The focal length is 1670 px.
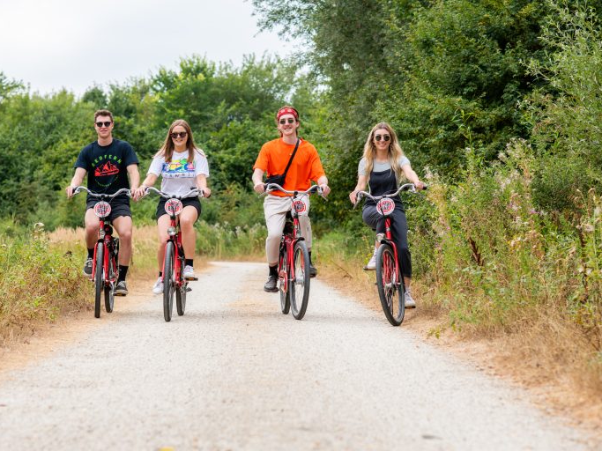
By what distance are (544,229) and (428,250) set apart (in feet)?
14.9

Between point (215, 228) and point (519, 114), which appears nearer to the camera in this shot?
point (519, 114)

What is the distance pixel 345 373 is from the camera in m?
11.6

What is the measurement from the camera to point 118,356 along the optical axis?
13.2 m

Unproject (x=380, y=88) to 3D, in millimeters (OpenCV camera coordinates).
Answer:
(1856, -3207, 39105)

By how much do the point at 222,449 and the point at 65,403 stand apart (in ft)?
7.41

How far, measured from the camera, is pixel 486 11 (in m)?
27.7

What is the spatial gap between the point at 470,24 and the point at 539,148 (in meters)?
8.16

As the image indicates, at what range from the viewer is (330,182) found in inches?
1666

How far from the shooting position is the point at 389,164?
18.1 meters

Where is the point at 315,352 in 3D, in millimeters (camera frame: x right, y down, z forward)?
(120, 1018, 13352)

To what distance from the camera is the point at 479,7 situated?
27.6m

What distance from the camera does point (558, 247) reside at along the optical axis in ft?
50.5

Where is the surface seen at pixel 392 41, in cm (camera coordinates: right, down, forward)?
(215, -431, 3923)

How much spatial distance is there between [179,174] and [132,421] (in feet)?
32.3

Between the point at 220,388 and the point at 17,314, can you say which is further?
the point at 17,314

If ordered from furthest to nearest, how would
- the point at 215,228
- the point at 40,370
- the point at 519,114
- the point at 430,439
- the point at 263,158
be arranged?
the point at 215,228 → the point at 519,114 → the point at 263,158 → the point at 40,370 → the point at 430,439

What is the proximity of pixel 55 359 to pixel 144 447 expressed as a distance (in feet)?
17.2

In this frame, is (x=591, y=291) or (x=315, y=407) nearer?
(x=315, y=407)

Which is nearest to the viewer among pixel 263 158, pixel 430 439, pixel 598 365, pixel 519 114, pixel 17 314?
pixel 430 439

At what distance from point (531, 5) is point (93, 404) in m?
18.1

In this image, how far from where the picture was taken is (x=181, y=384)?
35.8 ft

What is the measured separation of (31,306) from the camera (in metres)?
16.3
